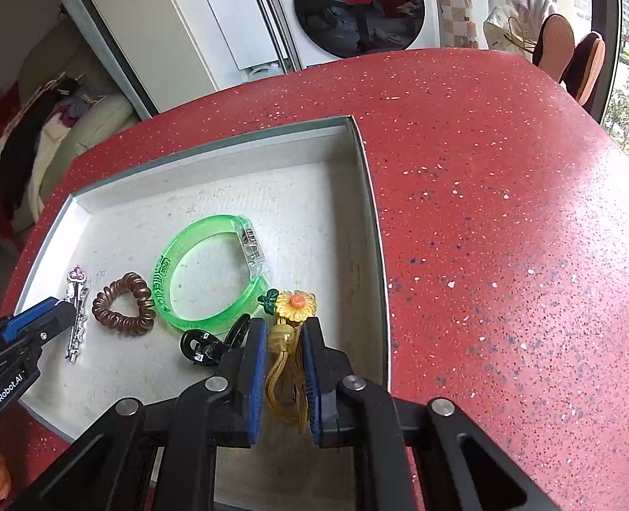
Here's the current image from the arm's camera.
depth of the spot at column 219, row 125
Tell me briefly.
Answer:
The range from the camera to the spot at column 219, row 125 is 27.9 centimeters.
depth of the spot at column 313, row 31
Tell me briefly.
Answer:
The range from the camera to the spot at column 313, row 31 is 88.1 centimeters.
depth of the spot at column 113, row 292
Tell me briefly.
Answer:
The range from the camera to the spot at column 113, row 292 is 16.7 centimeters.
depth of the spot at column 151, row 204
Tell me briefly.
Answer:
The range from the camera to the spot at column 151, row 204 is 22.4 centimeters.
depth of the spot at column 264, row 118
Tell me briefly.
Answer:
The range from the camera to the spot at column 264, row 118 is 26.2 centimeters.
